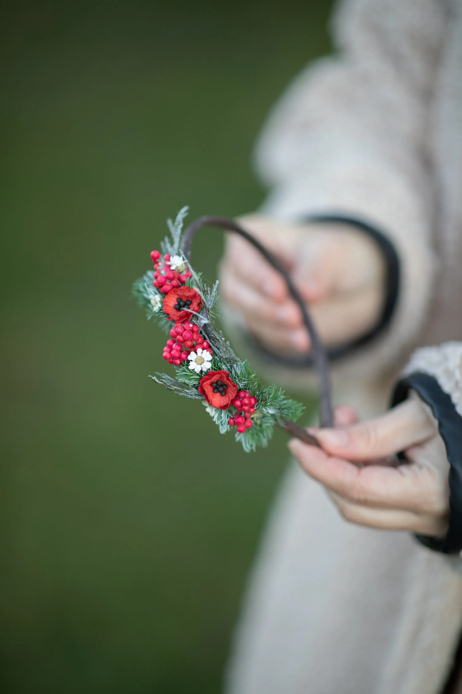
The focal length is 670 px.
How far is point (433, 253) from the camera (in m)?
0.538
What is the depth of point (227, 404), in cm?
30.6
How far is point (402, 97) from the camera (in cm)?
56.6
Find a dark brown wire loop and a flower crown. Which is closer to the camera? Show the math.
Dark brown wire loop: at (305, 313), depth ≈ 42.5 cm
Flower crown: at (210, 346), depth ≈ 30.8 cm
Compare the depths: 30.8 < 42.5
Closer: flower crown
